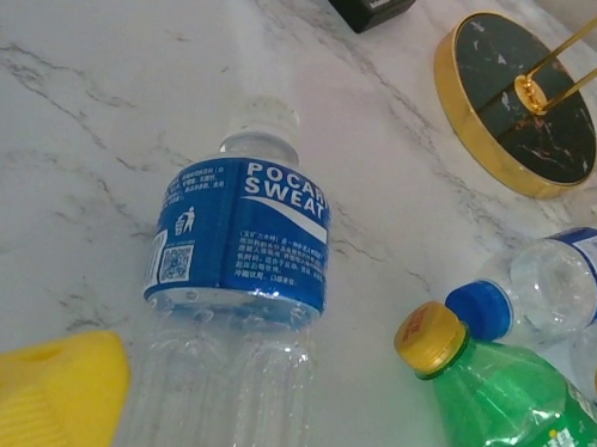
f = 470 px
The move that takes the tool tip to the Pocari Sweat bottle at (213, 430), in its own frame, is 57 millimetres left, 87 millimetres down and 44 millimetres forward.
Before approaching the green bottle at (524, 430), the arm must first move 67 millimetres right and 99 millimetres down.
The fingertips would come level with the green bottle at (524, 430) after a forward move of 54 millimetres.
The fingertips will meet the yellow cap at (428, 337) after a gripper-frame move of 27 millimetres right, 68 millimetres down and 76 millimetres forward.
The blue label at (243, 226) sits 69 millimetres from the gripper's fingertips.
